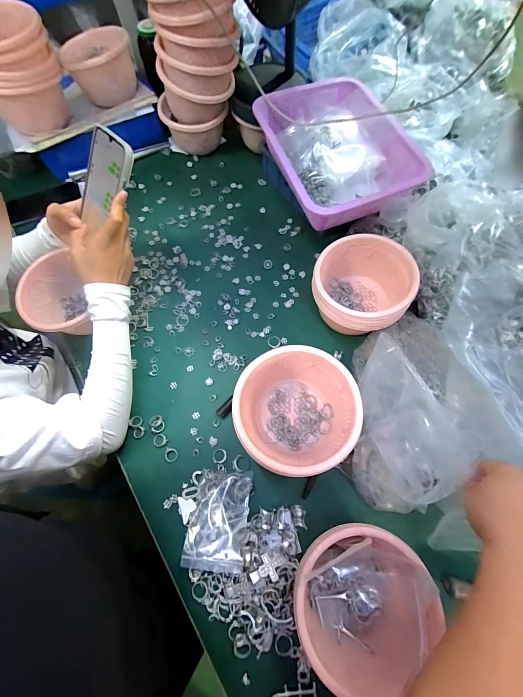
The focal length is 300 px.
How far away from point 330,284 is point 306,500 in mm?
358

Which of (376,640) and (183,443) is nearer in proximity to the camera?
(376,640)

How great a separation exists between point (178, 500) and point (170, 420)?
119 millimetres

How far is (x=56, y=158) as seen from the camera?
0.672 m

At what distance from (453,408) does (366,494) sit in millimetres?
175

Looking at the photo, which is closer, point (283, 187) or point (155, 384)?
point (155, 384)

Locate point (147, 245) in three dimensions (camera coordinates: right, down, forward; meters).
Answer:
(-0.239, -0.215, 0.624)

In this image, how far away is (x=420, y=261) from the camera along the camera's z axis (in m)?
0.522

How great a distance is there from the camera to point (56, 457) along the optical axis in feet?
1.283

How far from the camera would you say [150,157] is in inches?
29.38

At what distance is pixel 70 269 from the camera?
0.547 meters

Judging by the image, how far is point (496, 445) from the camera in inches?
14.95

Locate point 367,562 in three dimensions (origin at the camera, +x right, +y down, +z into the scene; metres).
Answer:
(0.131, 0.265, 0.369)

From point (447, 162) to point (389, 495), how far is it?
1.864 ft

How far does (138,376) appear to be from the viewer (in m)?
0.514

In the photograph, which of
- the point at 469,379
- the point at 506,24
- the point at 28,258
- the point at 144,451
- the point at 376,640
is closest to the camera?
the point at 376,640

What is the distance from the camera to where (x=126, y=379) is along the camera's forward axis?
0.440 meters

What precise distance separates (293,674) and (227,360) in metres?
0.419

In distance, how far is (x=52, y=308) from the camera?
54.3cm

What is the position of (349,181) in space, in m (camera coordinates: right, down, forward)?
(0.163, -0.310, 0.554)

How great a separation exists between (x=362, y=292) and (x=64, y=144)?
71.4cm

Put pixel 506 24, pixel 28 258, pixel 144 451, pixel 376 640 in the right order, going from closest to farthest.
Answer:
1. pixel 376 640
2. pixel 144 451
3. pixel 28 258
4. pixel 506 24

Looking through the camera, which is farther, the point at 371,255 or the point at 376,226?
the point at 376,226
